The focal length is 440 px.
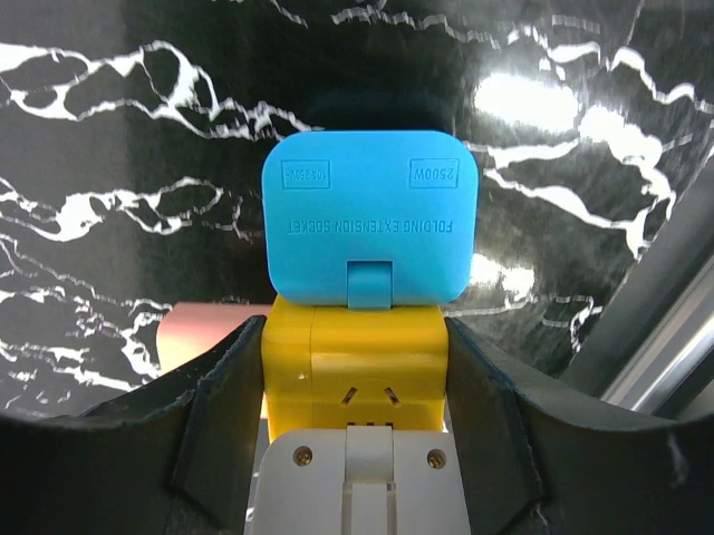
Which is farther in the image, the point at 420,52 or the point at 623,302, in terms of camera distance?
the point at 623,302

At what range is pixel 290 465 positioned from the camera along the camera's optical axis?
0.118 m

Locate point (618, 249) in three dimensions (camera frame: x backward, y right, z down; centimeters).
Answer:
(-17.5, 10.4, -0.9)

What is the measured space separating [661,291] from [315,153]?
6.90 inches

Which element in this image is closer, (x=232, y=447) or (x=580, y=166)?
(x=232, y=447)

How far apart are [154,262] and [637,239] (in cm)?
20.4

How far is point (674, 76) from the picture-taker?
14.2 cm

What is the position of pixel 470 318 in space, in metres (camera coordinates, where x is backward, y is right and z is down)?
(-0.198, 0.049, 0.021)

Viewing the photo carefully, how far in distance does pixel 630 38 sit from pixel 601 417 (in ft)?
0.423

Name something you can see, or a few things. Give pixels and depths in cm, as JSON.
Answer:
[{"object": "pink plug", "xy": [206, 329], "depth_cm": 16.4}, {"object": "blue plug", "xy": [370, 217], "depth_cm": 12.5}, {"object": "yellow socket cube", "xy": [335, 367], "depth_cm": 12.9}, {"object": "white plug", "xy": [357, 478], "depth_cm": 11.8}]

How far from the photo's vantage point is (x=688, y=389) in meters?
0.204

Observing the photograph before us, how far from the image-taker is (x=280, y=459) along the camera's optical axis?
120 mm

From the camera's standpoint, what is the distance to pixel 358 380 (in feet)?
0.428

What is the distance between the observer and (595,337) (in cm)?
20.7

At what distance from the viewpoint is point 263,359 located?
13.1cm

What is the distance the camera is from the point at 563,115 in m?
0.150

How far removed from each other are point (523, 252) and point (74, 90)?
0.183 metres

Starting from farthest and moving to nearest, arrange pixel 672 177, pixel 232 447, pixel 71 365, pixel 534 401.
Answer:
pixel 71 365, pixel 672 177, pixel 232 447, pixel 534 401
